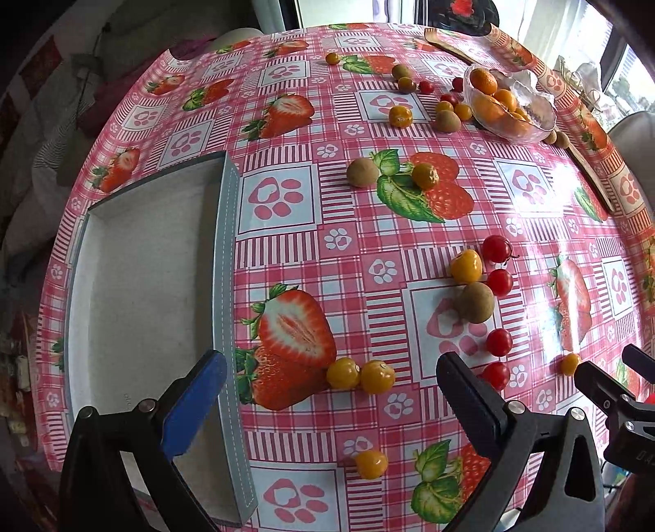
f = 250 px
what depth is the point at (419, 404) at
146 millimeters.
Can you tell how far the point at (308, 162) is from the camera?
210 millimeters.
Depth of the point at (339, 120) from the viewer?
225 millimeters.
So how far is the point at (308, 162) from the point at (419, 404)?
215 millimeters.
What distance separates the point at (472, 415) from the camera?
69 millimeters.
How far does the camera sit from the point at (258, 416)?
153 millimeters.
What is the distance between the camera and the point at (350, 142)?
213 millimeters.
